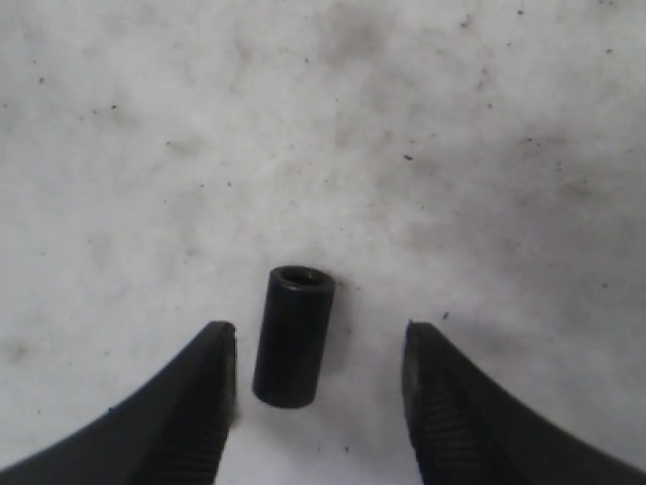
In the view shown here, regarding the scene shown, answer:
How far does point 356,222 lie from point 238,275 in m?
0.04

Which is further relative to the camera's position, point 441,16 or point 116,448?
point 441,16

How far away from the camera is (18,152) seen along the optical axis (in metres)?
0.15

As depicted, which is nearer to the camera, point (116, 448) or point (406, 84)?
point (116, 448)

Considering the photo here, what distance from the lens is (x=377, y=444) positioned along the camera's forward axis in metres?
0.15

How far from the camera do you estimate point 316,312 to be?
0.13m

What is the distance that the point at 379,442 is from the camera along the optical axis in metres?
0.15

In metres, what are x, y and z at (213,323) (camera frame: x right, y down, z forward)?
(-0.025, 0.023, 0.112)

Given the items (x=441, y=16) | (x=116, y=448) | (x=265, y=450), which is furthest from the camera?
(x=265, y=450)

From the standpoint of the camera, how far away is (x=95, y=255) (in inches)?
5.83

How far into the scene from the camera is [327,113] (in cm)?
13.1

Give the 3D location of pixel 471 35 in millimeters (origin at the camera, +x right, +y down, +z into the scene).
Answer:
(36, -46, 123)

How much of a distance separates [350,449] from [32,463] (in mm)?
103

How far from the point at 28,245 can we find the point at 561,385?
158mm

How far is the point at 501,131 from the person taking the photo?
12.6 centimetres

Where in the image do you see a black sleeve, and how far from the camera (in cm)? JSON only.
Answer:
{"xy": [294, 338], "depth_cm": 12.9}

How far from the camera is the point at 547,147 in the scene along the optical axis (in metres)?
0.12

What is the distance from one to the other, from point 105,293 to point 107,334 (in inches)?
0.52
